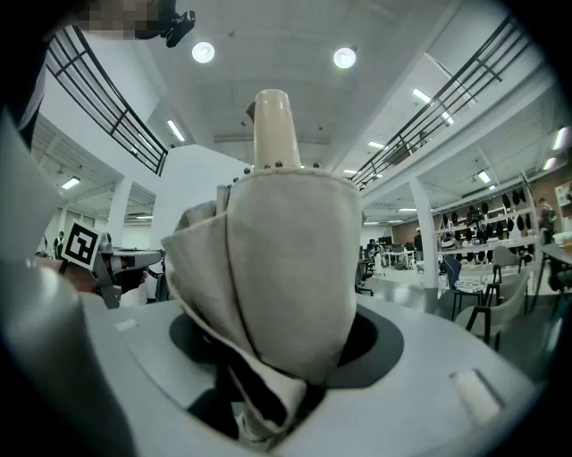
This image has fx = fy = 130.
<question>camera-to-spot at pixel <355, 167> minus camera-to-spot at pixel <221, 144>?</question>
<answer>1.23 m</answer>
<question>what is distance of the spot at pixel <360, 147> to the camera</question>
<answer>5.17 m</answer>
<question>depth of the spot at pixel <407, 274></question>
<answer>3.67 m</answer>
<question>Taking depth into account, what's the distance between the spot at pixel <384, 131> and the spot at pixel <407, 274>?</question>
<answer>5.45 m</answer>
